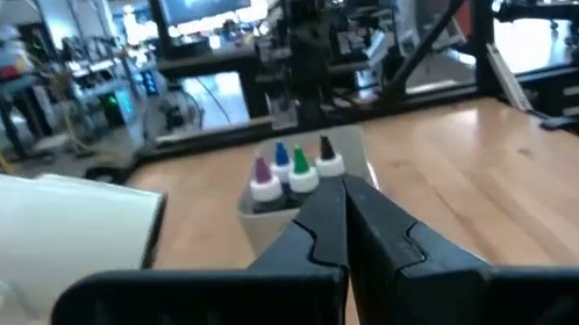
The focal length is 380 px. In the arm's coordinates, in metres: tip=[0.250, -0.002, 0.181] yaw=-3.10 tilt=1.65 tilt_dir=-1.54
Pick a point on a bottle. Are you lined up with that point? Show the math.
Bottle: pixel (270, 202)
Spot straight below the gripper: below the image
Gap right in the image: about -0.063 m
Gap up in the image: about 0.212 m
Image right, in the arm's axes = (cos(yaw), sin(yaw)) = (cos(-3.10), sin(-3.10)) = (-0.999, -0.042)
Image up, in the arm's axes = (-sin(yaw), cos(yaw)) = (0.042, -0.999)
Move = gap right * image right + gap up * image up = -0.063 * (-0.999, -0.042) + 0.212 * (0.042, -0.999) = (0.072, -0.209) m
Target = tip + move = (0.250, -0.002) + (0.072, -0.209) = (0.322, -0.211) m
Length of the move = sqrt(0.072^2 + (-0.209)^2) = 0.221 m
Lined up (within 0.02 m)? 0.221 >= 0.02, so no
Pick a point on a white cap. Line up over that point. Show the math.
White cap: pixel (304, 181)
Spot straight below the gripper: below the image
Gap right in the image: about -0.030 m
Gap up in the image: about 0.218 m
Image right, in the arm's axes = (cos(yaw), sin(yaw)) = (cos(-3.10), sin(-3.10)) = (-0.999, -0.042)
Image up, in the arm's axes = (-sin(yaw), cos(yaw)) = (0.042, -0.999)
Move = gap right * image right + gap up * image up = -0.030 * (-0.999, -0.042) + 0.218 * (0.042, -0.999) = (0.039, -0.217) m
Target = tip + move = (0.250, -0.002) + (0.039, -0.217) = (0.289, -0.219) m
Length of the move = sqrt(0.039^2 + (-0.217)^2) = 0.220 m
Lined up already (within 0.02 m)? 0.220 >= 0.02, so no
